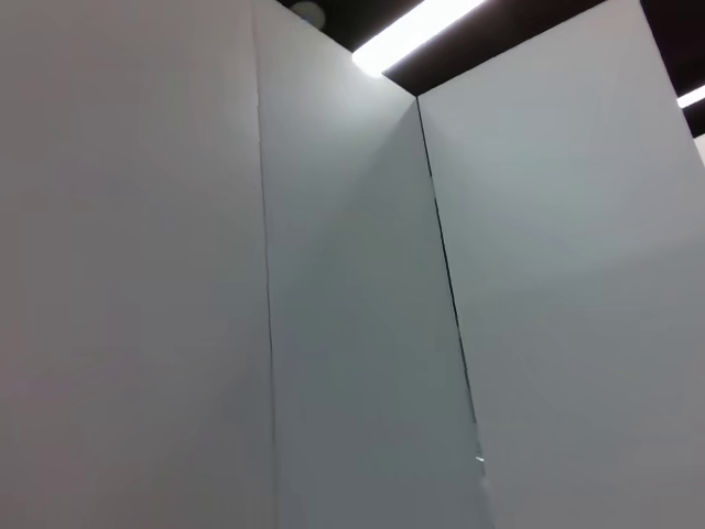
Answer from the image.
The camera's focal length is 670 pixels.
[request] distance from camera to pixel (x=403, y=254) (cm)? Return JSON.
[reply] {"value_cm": 103.6}
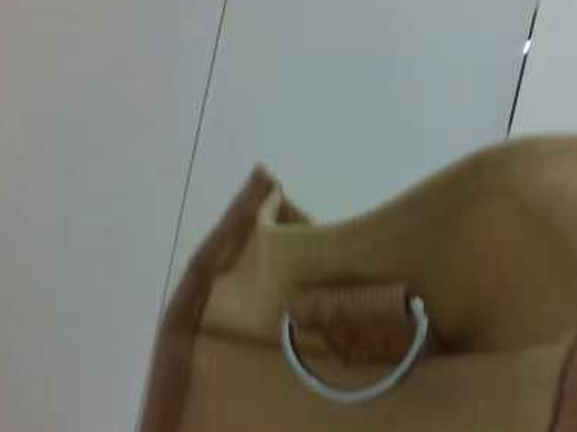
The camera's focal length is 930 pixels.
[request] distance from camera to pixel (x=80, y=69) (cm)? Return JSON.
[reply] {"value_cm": 49.0}
